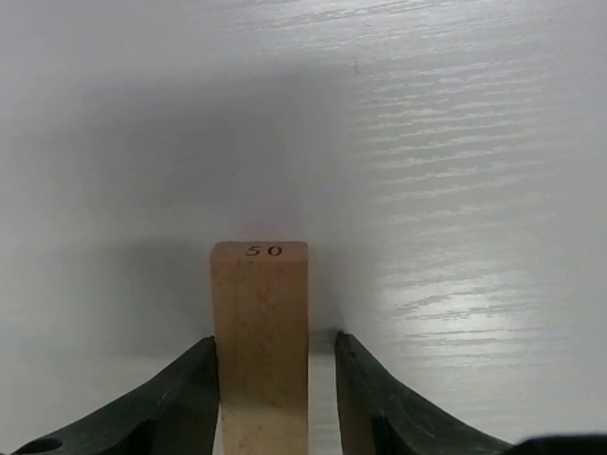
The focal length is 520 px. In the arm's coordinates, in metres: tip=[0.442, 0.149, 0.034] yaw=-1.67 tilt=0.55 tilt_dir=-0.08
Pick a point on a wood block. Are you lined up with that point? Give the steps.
Wood block: pixel (260, 277)
Where the gripper would land: (278, 347)
Error right in the image: about -0.003 m
Error up in the image: about 0.025 m
Image right, in the arm's axes = (cos(yaw), sin(yaw)) = (cos(-1.67), sin(-1.67)) = (-0.099, -0.995)
Image up, in the arm's axes = (-sin(yaw), cos(yaw)) = (0.995, -0.099)
Move = error right * image right + error up * image up = -0.003 * (-0.099, -0.995) + 0.025 * (0.995, -0.099) = (0.025, 0.001) m
Goal = tip + move = (0.442, 0.149) + (0.025, 0.001) = (0.467, 0.150) m
Length of the move = sqrt(0.025^2 + 0.001^2) = 0.025 m
Lined up (within 0.02 m)? 0.025 >= 0.02, so no
